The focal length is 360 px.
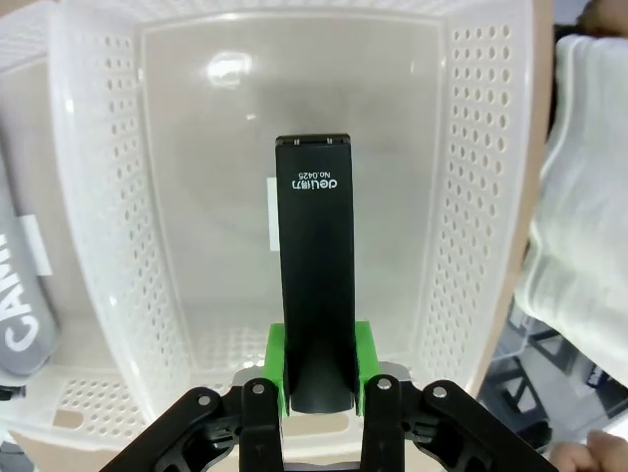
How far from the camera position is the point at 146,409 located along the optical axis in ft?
0.617

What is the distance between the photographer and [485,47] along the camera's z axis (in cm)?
15.5

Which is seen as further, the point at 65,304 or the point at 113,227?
the point at 65,304

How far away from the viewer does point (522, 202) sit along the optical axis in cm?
24.0

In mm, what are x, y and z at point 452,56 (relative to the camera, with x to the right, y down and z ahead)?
(82, -107, 187)

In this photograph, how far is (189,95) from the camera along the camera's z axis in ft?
0.625

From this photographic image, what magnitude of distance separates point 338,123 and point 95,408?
0.286m

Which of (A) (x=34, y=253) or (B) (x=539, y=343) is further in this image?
(B) (x=539, y=343)

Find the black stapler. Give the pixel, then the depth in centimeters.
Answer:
(314,266), 12.5 centimeters

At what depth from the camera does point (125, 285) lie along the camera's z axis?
0.581 ft

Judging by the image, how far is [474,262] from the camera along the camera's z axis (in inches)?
7.74

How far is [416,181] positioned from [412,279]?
0.243 ft

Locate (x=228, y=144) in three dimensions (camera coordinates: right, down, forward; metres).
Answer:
(-0.050, -0.054, 0.205)

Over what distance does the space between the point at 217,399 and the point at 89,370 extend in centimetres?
24.4

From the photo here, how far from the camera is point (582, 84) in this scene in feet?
0.824

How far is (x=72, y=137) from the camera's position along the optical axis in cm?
12.9

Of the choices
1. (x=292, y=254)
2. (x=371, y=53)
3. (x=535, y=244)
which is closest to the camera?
(x=292, y=254)

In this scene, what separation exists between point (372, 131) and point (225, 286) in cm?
14.0
